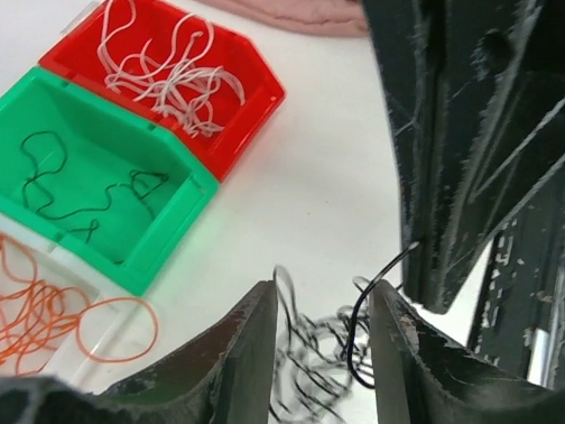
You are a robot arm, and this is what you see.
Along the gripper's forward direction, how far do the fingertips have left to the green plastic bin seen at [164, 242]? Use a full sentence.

Ignoring sideways offset, the green plastic bin seen at [164, 242] is ahead of the fingertips along the tool axis by 163 mm.

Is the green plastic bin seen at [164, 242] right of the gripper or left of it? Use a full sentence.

Relative to my fingers, the green plastic bin seen at [164, 242] is on my left.

